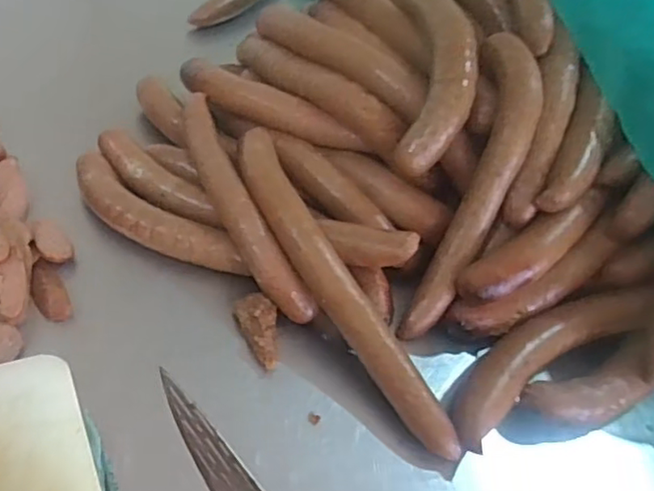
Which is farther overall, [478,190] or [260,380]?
[478,190]

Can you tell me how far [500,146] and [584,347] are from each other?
0.20 meters

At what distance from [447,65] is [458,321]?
232 millimetres

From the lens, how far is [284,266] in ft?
1.78

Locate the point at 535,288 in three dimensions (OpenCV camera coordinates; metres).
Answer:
(0.180, 0.041, 0.595)

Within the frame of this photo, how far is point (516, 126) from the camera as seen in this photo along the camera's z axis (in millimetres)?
586

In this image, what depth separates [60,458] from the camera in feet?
1.34

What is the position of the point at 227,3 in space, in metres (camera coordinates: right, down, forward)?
(-0.146, -0.344, 0.897)

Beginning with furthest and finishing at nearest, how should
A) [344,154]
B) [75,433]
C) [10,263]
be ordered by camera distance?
[344,154]
[10,263]
[75,433]

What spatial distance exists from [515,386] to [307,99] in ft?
1.12

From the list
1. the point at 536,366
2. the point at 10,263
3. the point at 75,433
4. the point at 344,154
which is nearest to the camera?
the point at 75,433

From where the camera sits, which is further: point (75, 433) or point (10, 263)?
point (10, 263)

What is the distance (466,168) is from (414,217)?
2.50 inches

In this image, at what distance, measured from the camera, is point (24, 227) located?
55.2 cm

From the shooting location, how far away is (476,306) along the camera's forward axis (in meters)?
0.58

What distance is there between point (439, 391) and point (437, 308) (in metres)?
0.07

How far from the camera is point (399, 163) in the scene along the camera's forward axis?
600mm

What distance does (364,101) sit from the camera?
629mm

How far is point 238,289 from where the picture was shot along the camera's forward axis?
579 mm

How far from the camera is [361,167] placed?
25.31 inches

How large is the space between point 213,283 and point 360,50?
27.1 cm

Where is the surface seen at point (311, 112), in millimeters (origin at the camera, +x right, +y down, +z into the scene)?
(-20, -137, 660)

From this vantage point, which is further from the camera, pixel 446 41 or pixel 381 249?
pixel 446 41
